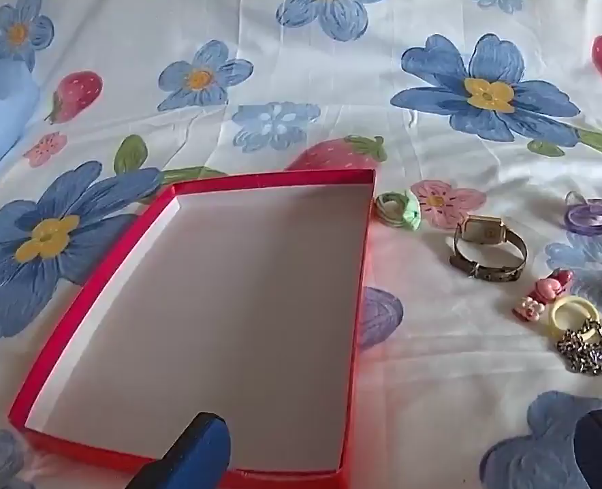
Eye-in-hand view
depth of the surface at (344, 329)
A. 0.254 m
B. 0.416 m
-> A
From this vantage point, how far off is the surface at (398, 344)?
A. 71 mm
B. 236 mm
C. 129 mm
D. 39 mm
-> B
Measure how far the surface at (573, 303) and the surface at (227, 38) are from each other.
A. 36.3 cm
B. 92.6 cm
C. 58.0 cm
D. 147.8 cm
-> C
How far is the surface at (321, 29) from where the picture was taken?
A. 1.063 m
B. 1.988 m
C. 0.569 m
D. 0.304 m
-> C
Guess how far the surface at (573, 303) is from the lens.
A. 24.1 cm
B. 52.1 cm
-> A
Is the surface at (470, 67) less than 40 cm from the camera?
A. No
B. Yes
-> A
